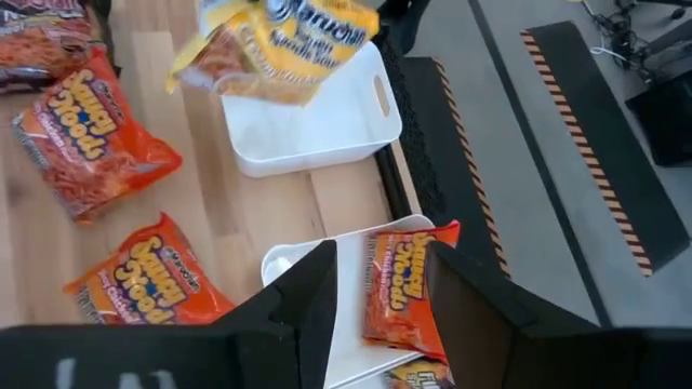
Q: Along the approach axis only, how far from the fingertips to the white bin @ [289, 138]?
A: 351 mm.
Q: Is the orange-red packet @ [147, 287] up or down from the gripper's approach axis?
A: Down.
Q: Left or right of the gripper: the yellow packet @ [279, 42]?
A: Left.
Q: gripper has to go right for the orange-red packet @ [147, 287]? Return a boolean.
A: False
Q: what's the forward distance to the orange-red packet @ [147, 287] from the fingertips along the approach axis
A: 166 mm.
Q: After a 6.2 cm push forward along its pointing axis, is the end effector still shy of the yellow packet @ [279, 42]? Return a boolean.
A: True
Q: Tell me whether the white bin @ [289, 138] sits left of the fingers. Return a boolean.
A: True
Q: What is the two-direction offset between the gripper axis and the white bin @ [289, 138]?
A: Left by 89 mm, down by 32 mm.
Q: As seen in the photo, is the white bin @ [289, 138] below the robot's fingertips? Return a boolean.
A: False.
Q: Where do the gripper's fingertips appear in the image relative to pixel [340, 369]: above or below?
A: Above.
